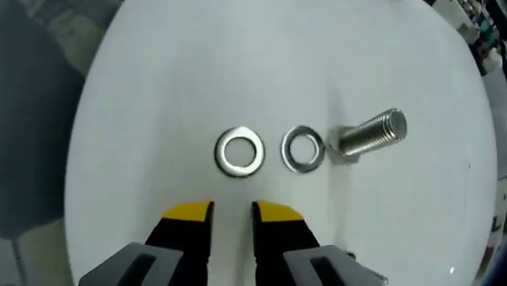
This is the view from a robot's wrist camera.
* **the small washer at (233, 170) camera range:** 13.0 centimeters.
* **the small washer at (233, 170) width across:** 3.5 centimeters.
